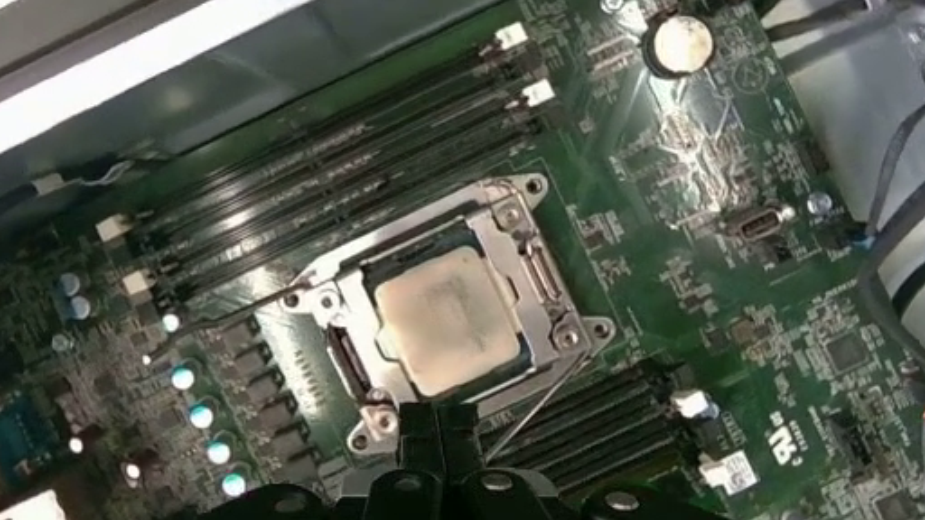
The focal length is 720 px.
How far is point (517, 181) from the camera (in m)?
0.249
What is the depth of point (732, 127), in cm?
24.9
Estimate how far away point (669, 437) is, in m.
0.246
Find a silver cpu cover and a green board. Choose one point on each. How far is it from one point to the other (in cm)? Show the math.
Silver cpu cover: pixel (445, 304), depth ≈ 24.4 cm
Green board: pixel (654, 161), depth ≈ 25.0 cm
Offset across the image ≈ 8.8 cm
Depth offset = 25.0 − 24.4 = 0.6 cm
Distance = √(offset across the image² + depth offset²) = √(8.8² + 0.6²) = 8.8 cm
